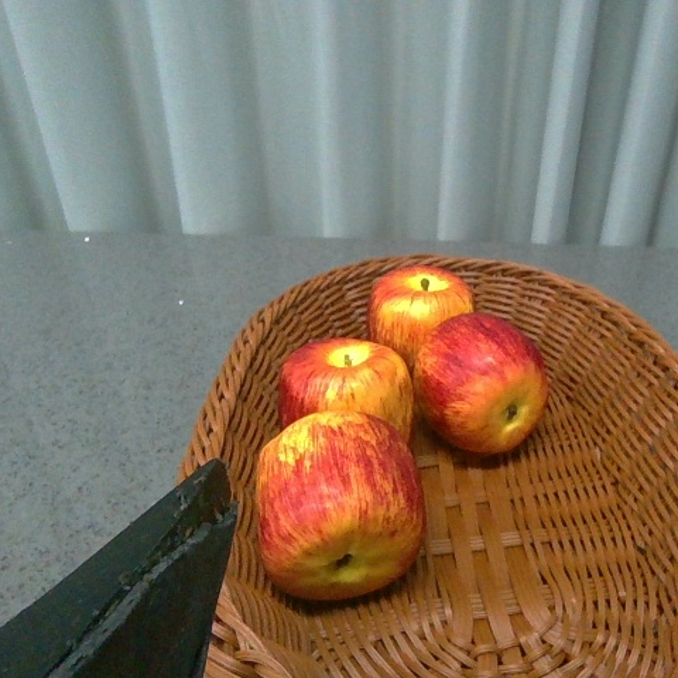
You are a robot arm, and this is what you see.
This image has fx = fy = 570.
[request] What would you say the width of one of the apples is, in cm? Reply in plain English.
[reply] Edge to edge, the apples span 6.3 centimetres.
